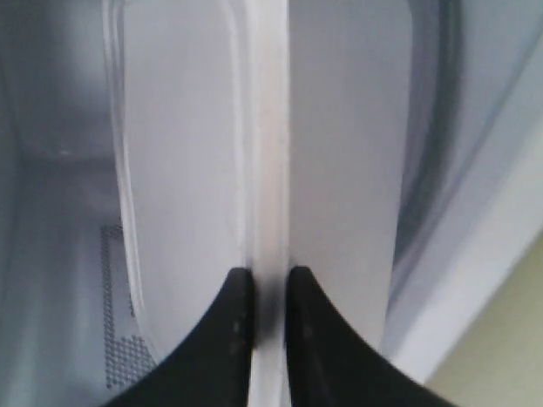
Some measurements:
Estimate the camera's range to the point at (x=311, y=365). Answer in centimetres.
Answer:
Around 7.6 cm.
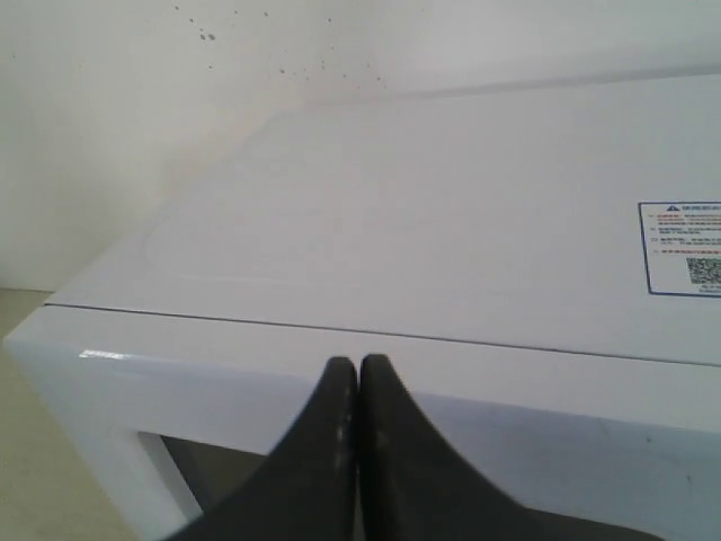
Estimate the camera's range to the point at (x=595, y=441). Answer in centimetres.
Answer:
Around 16.4 cm.
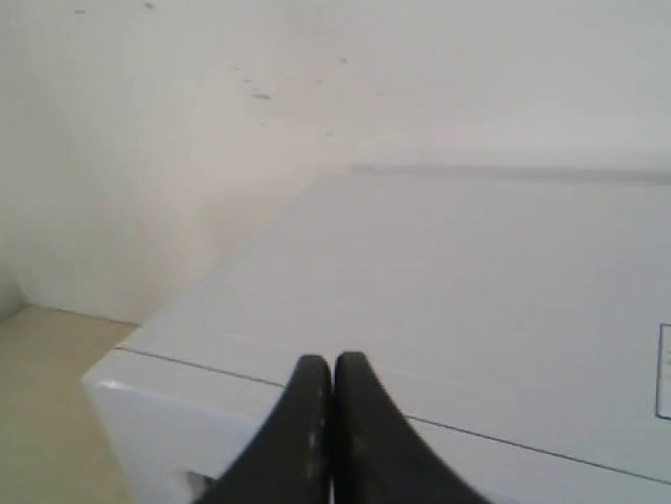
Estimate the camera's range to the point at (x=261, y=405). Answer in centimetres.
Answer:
Around 30.4 cm.
